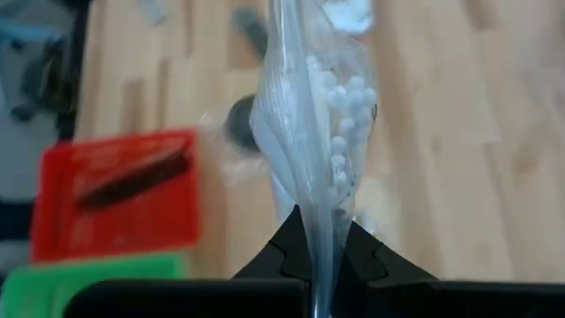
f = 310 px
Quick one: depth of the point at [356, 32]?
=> around 38.4 cm
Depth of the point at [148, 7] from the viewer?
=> around 41.3 cm
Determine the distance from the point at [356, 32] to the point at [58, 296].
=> around 44.0 cm
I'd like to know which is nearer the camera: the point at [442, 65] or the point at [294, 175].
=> the point at [294, 175]
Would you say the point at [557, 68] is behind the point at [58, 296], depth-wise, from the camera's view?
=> yes
